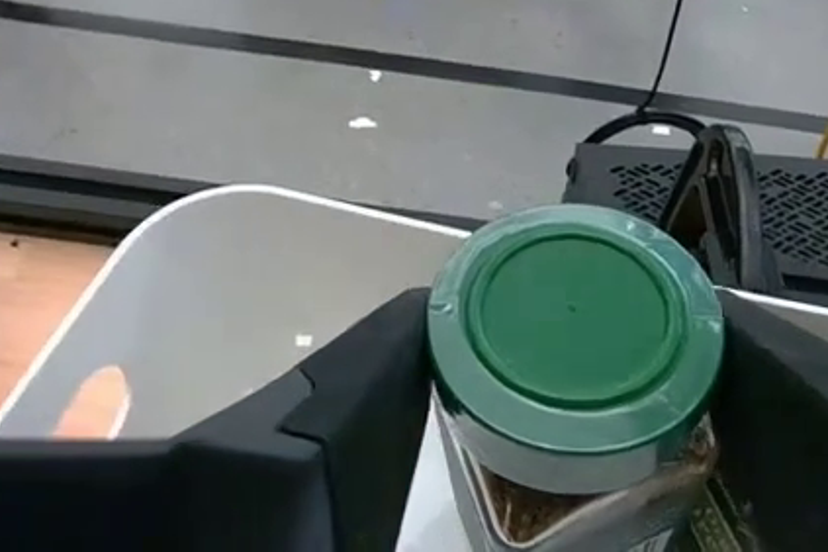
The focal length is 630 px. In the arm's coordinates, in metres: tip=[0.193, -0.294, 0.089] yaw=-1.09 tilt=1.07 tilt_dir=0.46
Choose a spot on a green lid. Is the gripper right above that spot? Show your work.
Green lid: pixel (576, 318)
Spot straight below the gripper: (567, 310)
Offset right in the picture ≈ -0.002 m
Offset up in the picture ≈ -0.009 m
Picture right, in the arm's axes = (cos(yaw), sin(yaw)) = (cos(-1.09), sin(-1.09)) = (0.462, -0.887)
Picture up, in the arm's axes = (-sin(yaw), cos(yaw)) = (0.887, 0.462)
Move = offset right × picture right + offset up × picture up = -0.002 × (0.462, -0.887) + (-0.009) × (0.887, 0.462) = (-0.009, -0.002) m
New position = tip + move = (0.193, -0.294) + (-0.009, -0.002) = (0.184, -0.296) m
Distance to move = √((-0.009)² + (-0.002)²) = 0.009 m
Lined up (within 0.02 m)? 0.009 < 0.02, so yes
